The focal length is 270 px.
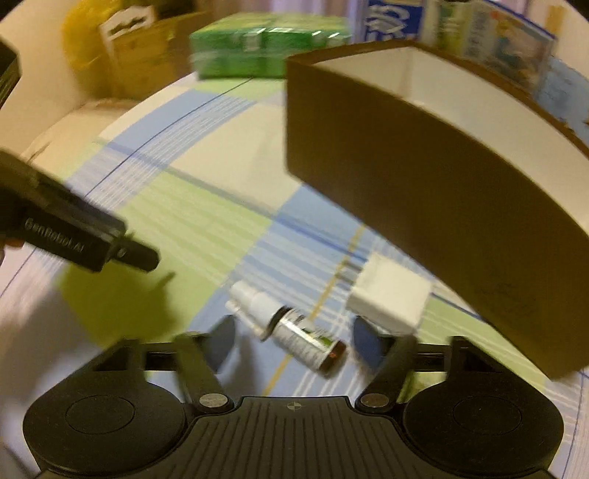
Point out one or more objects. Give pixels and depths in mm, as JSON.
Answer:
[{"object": "charger", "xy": [390, 299], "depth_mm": 169}, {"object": "brown box", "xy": [423, 184], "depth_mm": 162}, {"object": "spray bottle", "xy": [294, 331], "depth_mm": 159}]

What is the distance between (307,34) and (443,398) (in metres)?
0.46

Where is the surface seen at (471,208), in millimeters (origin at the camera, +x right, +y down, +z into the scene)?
(109, -29, 143)

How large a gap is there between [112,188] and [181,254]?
14.2cm

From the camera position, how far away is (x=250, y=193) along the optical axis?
0.25 metres

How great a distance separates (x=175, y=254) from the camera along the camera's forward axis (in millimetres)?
213

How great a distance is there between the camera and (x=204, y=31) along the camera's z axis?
332mm

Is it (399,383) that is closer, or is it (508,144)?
(399,383)

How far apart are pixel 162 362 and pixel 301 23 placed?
522 mm

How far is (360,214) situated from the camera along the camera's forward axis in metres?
0.23

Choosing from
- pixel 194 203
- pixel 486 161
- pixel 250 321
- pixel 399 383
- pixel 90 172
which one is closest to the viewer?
pixel 399 383

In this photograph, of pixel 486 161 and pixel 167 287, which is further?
pixel 167 287

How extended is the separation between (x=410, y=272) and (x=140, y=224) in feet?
0.77

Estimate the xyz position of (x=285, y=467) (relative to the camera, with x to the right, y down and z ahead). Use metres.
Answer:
(-0.002, 0.038, 0.038)

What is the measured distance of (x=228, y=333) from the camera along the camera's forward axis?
120 mm

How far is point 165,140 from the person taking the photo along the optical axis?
11.90 inches

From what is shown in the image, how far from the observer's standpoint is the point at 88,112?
0.96m

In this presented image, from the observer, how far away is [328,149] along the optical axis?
206 mm
